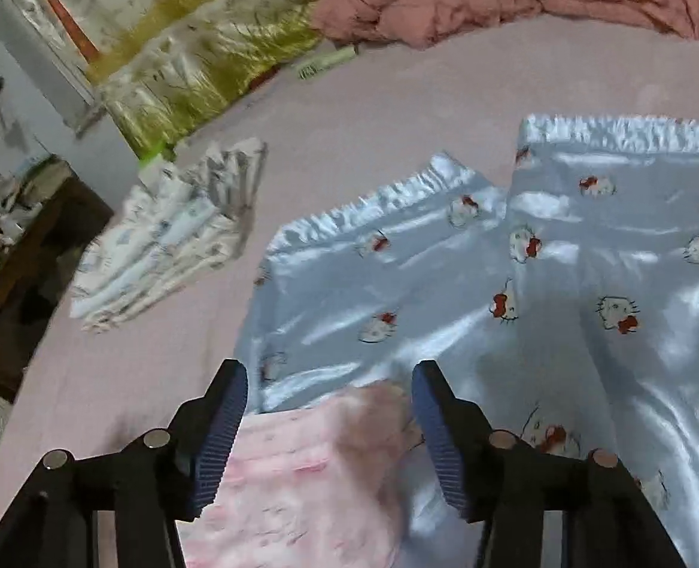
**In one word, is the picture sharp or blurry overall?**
Blurry

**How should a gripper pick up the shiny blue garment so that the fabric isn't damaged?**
Pinch gently, without yanking

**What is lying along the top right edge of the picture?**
A crumpled salmon-pink cloth

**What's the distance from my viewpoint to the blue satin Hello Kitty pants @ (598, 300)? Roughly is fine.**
approx. 7 in

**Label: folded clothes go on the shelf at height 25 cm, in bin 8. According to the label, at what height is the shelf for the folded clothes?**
The shelf is at a height of 25 cm.

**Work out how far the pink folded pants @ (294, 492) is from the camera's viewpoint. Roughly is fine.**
approx. 7 in

